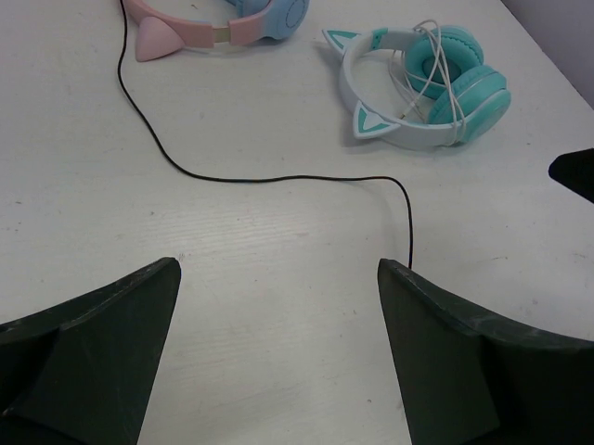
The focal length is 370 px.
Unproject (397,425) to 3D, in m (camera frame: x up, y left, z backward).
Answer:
(-0.144, -0.077, -0.259)

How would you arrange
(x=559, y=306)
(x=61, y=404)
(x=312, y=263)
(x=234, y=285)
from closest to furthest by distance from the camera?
(x=61, y=404)
(x=234, y=285)
(x=312, y=263)
(x=559, y=306)

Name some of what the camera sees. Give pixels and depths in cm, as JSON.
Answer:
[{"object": "headband", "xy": [223, 30], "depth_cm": 37.9}]

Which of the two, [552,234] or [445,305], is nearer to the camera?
[445,305]

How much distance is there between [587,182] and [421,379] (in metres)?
0.157

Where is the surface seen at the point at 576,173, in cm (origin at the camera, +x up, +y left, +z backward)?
(2.7, -14.9, -18.7)

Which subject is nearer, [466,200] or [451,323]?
[451,323]

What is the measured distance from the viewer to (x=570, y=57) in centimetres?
64.7

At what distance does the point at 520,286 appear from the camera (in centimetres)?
35.2

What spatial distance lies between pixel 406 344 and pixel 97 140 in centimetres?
30.3

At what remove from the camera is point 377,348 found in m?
0.284

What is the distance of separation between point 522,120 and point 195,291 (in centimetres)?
49.3

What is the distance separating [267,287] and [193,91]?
217 mm

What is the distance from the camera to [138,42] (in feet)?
1.214

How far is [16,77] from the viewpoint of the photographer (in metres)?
0.320

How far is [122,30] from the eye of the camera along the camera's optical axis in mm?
383

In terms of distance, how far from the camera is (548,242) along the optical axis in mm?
393

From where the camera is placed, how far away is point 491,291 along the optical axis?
13.41 inches
